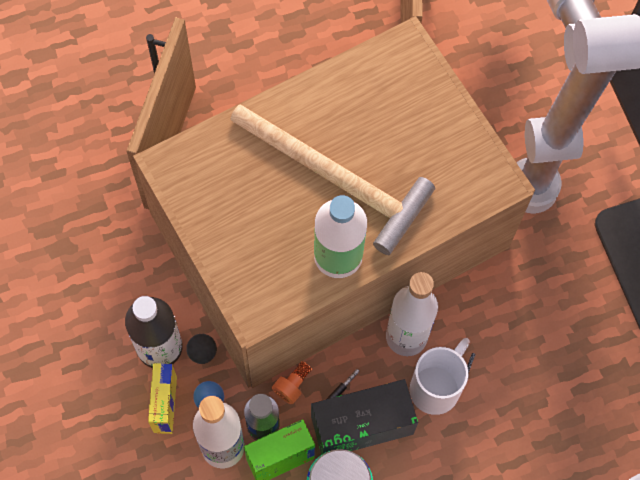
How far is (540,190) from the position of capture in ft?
5.835

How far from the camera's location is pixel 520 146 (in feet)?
6.103

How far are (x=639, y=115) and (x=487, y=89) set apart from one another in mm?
256

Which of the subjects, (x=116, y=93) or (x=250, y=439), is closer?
(x=250, y=439)

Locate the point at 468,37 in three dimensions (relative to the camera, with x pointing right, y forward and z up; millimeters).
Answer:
(234, 1927, 319)

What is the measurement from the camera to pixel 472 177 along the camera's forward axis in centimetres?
161.9

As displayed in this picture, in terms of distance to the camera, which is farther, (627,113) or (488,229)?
(627,113)

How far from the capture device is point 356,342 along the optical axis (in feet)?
5.725

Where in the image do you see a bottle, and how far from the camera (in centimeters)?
(261,416), 157.7 centimeters

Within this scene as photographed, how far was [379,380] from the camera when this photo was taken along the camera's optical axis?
5.661ft

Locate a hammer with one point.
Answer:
[344, 179]

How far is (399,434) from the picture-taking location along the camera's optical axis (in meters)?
1.668

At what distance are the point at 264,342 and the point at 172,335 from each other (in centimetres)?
15.3

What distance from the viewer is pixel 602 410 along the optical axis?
5.626 feet

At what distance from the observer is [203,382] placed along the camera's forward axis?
5.540 feet

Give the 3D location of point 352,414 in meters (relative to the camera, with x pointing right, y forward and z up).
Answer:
(0.043, 1.629, -0.233)

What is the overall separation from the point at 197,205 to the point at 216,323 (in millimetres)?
185

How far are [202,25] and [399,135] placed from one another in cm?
45.6

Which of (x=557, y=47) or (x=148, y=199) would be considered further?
(x=557, y=47)
